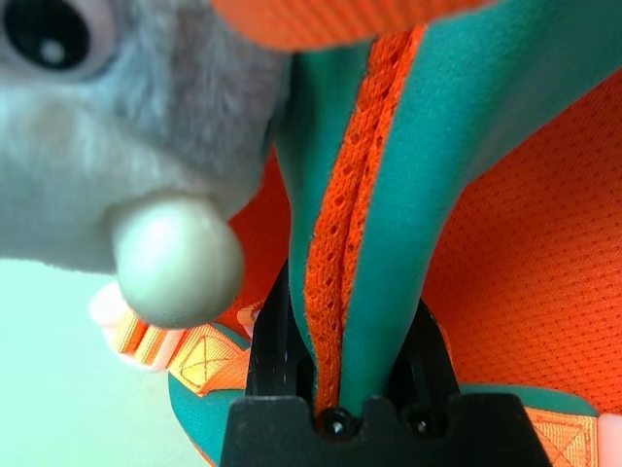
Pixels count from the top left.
Ranking the spot at x=588, y=259 and the spot at x=335, y=209 by depth, the farther comes out as the spot at x=588, y=259.
Ranking the spot at x=310, y=253 and the spot at x=533, y=228 by depth, the farther comes out as the spot at x=533, y=228.
Ranking the spot at x=316, y=156 and the spot at x=564, y=338 by depth, the farther comes out as the spot at x=564, y=338.
Measured from the camera, the spot at x=168, y=421 is 7.5 inches away.
Measured point to point, the spot at x=564, y=338 and the spot at x=335, y=209 are 3.9 inches apart.
